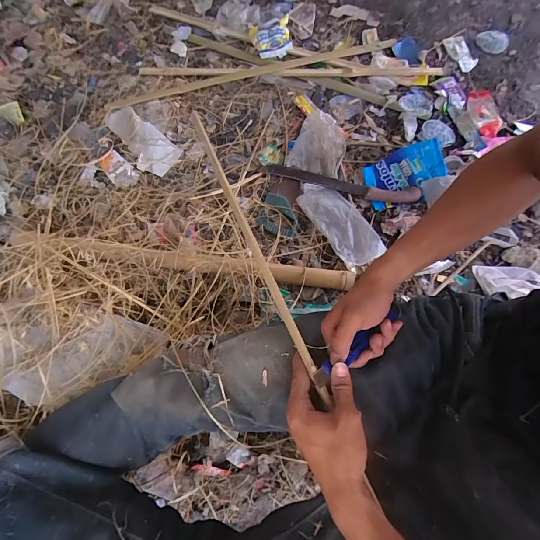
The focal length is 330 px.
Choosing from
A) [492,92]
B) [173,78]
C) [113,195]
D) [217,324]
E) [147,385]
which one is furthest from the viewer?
[173,78]

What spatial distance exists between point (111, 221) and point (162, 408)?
20.32 inches

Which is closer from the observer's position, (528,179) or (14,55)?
(528,179)

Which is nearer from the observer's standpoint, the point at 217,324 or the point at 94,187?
the point at 217,324

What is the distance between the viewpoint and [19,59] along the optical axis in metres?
1.044

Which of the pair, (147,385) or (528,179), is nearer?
(528,179)

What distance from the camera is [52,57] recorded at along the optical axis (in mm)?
1053

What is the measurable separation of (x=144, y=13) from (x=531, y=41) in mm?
1201

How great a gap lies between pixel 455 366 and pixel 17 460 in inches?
24.88

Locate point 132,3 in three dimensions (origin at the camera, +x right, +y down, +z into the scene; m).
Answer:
(-0.469, -0.905, 1.092)

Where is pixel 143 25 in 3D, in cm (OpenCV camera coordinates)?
(-41.3, -79.9, 105.0)

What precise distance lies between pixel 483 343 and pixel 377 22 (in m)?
1.028

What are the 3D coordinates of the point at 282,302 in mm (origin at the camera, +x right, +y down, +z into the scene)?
(16, 43, 427)

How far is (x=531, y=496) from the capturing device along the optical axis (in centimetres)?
30.1

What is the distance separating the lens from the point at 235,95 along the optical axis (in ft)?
3.190

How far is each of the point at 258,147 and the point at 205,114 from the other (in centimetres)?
19.5

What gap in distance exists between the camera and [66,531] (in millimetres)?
423

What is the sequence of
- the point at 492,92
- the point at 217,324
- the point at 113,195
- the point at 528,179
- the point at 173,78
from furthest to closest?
the point at 173,78 → the point at 492,92 → the point at 113,195 → the point at 217,324 → the point at 528,179

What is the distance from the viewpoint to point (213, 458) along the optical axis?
61.9 cm

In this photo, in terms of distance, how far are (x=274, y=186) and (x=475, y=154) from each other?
1.662ft

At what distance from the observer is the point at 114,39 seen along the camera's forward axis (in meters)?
1.045

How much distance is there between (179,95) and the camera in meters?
0.957

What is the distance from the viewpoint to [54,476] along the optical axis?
0.477 m
